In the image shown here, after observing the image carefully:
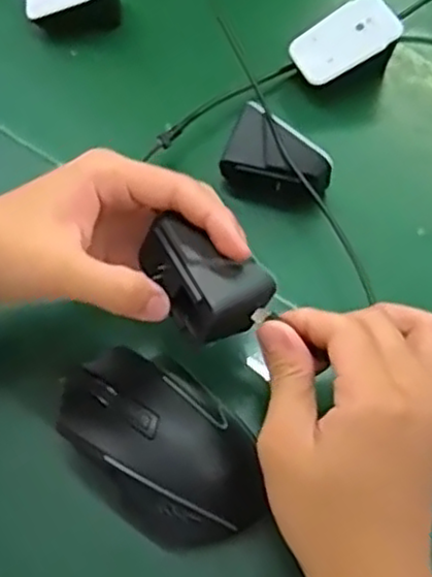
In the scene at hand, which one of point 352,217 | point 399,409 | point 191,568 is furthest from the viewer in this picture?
point 352,217

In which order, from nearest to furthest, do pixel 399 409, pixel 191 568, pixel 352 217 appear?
pixel 399 409, pixel 191 568, pixel 352 217

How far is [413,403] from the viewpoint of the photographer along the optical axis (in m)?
0.30

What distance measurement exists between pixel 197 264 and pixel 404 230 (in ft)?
0.63

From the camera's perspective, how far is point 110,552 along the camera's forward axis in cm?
39.6

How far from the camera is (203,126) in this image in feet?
1.64

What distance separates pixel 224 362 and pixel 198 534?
115mm

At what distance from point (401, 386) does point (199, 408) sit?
10.9 centimetres

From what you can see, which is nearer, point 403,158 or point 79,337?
point 79,337

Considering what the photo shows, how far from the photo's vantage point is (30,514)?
40.3 centimetres

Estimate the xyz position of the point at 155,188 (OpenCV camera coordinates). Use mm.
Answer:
(-29, -47, 343)

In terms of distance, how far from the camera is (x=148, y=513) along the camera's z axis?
36.5 cm

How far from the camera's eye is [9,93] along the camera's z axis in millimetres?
606

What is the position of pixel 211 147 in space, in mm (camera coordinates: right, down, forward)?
(-4, -97, 501)

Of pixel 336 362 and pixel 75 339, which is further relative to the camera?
pixel 75 339

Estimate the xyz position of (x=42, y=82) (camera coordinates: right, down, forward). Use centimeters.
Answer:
(-14.7, -17.3, 60.6)

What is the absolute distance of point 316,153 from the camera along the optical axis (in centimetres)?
44.2

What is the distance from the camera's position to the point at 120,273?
0.33 meters

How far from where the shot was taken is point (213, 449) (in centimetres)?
35.8

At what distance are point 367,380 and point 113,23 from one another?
1.190ft

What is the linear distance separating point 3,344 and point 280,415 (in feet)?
0.61

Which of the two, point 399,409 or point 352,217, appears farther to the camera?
point 352,217

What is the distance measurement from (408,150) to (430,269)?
89 millimetres
